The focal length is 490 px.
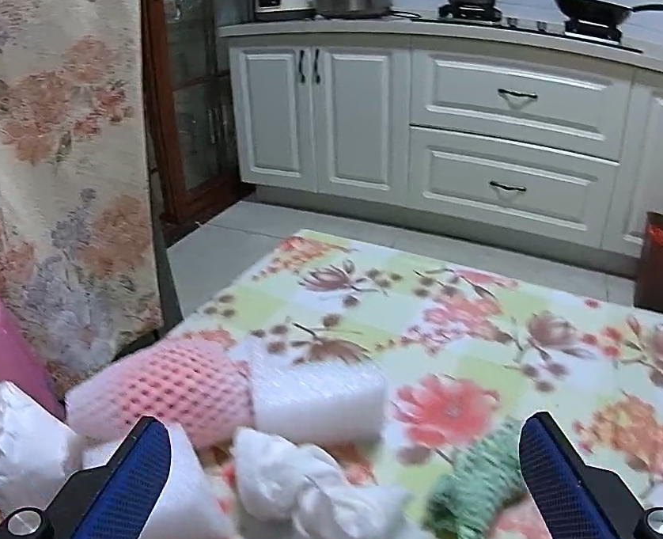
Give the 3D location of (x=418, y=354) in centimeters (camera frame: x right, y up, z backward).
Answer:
(7.1, -6.9, -38.7)

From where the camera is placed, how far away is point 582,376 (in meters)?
0.350

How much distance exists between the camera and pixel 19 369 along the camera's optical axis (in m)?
0.328

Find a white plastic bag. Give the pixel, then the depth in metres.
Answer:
(2,421), 0.249 metres

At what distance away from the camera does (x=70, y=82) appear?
1.724 feet

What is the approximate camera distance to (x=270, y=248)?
1.825 meters

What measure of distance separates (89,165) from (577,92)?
1.389 m

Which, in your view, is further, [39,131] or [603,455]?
[39,131]

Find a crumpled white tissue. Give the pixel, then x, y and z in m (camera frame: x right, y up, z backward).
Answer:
(328, 509), at (-0.002, -0.110, -0.205)

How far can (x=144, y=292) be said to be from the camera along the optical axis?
0.725m

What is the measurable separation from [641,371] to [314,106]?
5.390ft

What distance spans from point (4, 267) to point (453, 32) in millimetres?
1434

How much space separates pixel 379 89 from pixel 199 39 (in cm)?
90.7

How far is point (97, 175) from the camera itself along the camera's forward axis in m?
0.604

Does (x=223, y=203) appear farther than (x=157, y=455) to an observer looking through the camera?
Yes

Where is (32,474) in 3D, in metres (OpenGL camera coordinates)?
(-0.185, -0.123, -0.240)

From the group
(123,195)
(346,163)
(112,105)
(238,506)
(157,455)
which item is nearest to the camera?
(157,455)

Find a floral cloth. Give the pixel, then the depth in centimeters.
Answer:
(658, 483), 25.3 centimeters

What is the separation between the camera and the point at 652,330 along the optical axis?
39.0cm

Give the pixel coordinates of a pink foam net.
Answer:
(161,388)

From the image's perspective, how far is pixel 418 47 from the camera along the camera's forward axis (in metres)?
1.509
